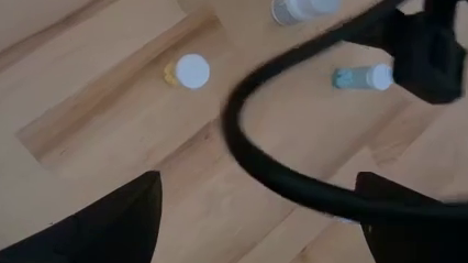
Would a 0.49 m advance of the gripper leave its fingertips short of the spot where they're even with the white bottle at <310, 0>? Return a boolean.
false
Is the white cap at <192, 66> to the right of the white bottle or to the left of it, in the image?
left
To get to the white bottle, what vertical direction in the photo does the white cap at <192, 66> need to move in?
up
